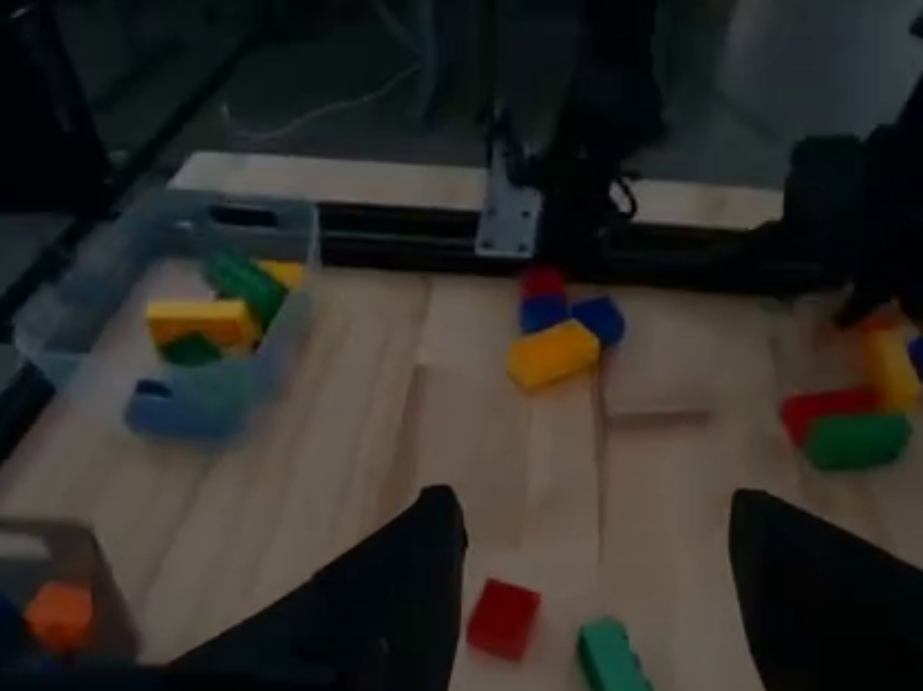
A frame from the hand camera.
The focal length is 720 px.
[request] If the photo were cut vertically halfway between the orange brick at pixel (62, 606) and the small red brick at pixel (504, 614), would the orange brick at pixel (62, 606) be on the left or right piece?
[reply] left
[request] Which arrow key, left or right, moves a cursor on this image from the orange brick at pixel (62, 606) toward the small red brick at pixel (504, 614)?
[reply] right
